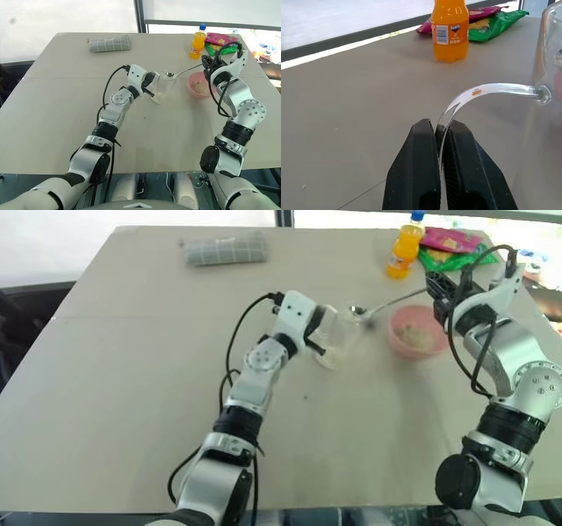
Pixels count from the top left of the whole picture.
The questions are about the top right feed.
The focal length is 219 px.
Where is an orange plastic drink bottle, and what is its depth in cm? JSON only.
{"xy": [451, 26], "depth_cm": 33.6}
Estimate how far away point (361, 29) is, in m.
0.64
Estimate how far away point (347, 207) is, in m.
0.16
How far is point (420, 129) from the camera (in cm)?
8.0
